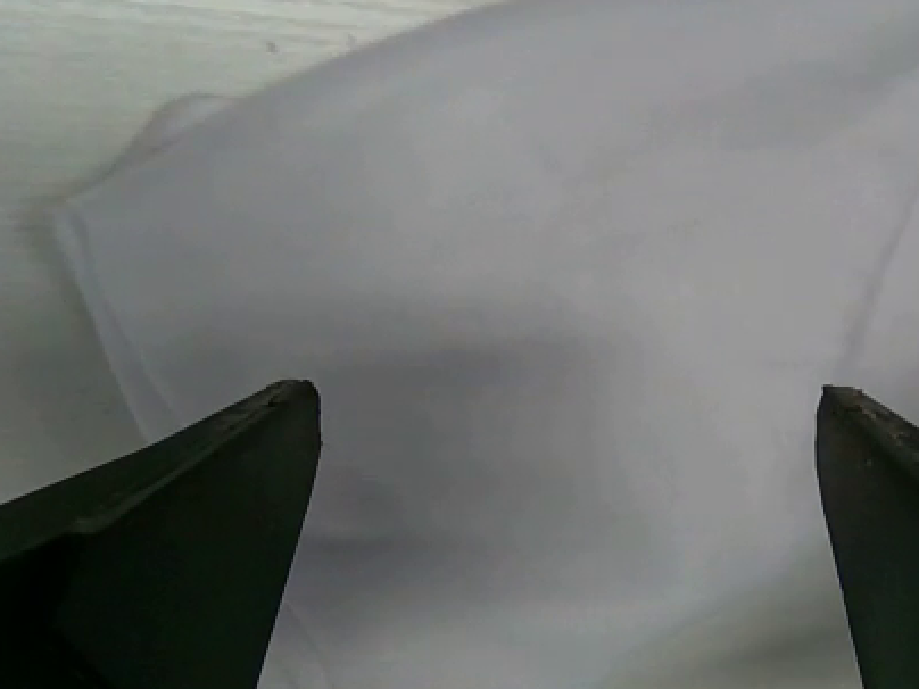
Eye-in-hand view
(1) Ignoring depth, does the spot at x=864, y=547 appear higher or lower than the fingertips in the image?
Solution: Lower.
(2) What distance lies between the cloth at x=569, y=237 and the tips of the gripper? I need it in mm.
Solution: Approximately 113 millimeters.
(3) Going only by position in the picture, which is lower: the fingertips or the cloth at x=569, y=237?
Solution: The fingertips.
